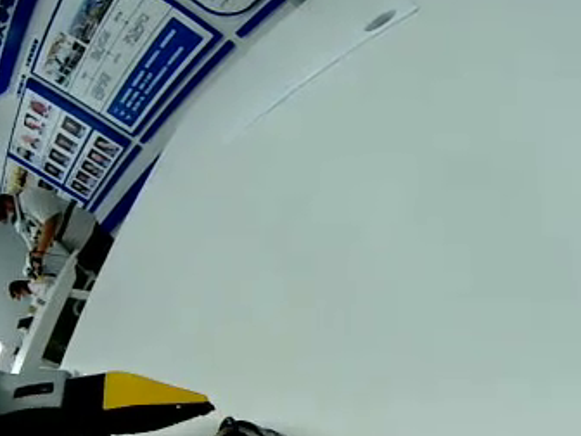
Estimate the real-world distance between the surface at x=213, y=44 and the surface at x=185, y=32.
19.1 cm
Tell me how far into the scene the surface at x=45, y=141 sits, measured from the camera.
276.8 cm
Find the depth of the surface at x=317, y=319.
16.7 cm
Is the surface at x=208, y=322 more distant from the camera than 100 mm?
Yes
